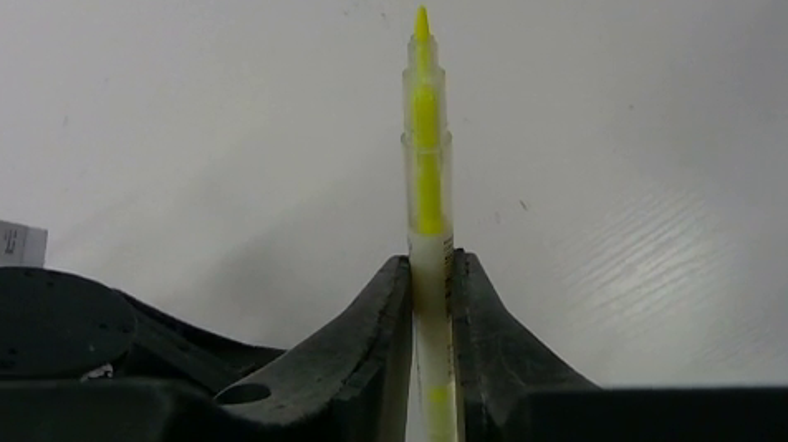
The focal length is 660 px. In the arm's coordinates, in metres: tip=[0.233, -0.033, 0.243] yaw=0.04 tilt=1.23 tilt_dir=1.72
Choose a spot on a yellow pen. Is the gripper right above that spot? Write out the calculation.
Yellow pen: pixel (426, 138)
Spot straight below the gripper: (434, 269)
Gap right in the picture ≈ 0.010 m
Gap up in the picture ≈ 0.018 m
Picture right, in the arm's axes = (cos(yaw), sin(yaw)) = (cos(0.04), sin(0.04)) = (0.999, 0.040)
Picture up, in the arm's axes = (-sin(yaw), cos(yaw)) = (-0.040, 0.999)
Move = gap right × picture right + gap up × picture up = 0.010 × (0.999, 0.040) + 0.018 × (-0.040, 0.999) = (0.009, 0.018) m
New position = tip + move = (0.233, -0.033) + (0.009, 0.018) = (0.242, -0.015) m
Length of the move = √(0.009² + 0.018²) = 0.02012 m
Lined up (within 0.02 m)? 0.02012 ≥ 0.02, so no
